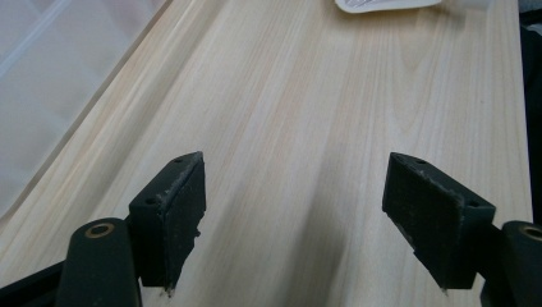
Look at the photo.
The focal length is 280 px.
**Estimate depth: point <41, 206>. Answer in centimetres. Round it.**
12cm

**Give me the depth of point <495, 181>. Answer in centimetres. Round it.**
14cm

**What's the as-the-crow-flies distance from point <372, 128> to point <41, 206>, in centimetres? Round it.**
16cm

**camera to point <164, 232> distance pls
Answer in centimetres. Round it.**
6cm

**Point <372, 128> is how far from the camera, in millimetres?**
146mm

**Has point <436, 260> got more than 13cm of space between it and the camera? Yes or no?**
no

